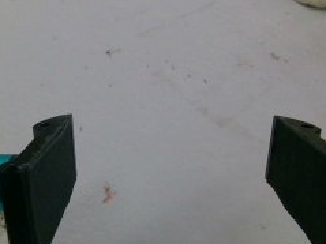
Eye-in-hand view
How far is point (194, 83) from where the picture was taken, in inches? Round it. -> 9
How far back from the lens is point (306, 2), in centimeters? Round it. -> 33
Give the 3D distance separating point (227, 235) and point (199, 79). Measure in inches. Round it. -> 5
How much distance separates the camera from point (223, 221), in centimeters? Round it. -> 17
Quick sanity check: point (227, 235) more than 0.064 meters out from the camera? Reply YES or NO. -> YES.
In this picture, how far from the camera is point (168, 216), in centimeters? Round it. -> 17
